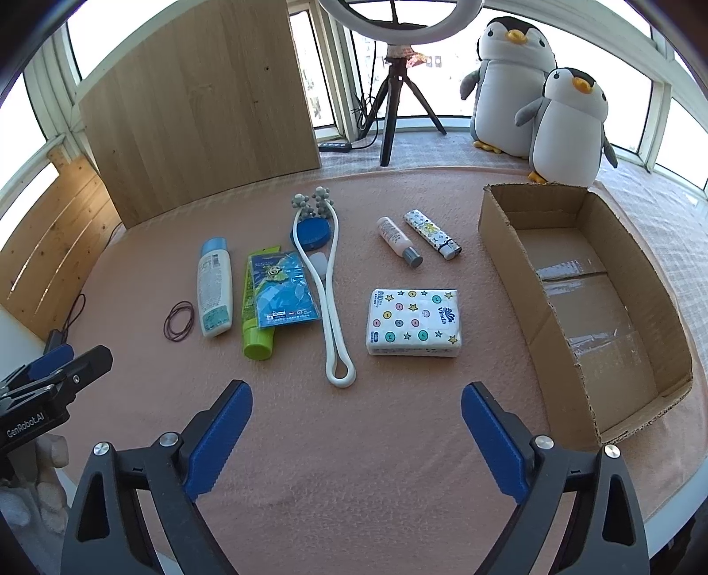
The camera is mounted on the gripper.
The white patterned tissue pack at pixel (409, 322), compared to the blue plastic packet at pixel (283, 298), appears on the right side in the image.
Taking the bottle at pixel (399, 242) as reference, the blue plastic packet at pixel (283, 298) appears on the left side in the photo.
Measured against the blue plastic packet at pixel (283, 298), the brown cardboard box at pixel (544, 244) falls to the right in the image.
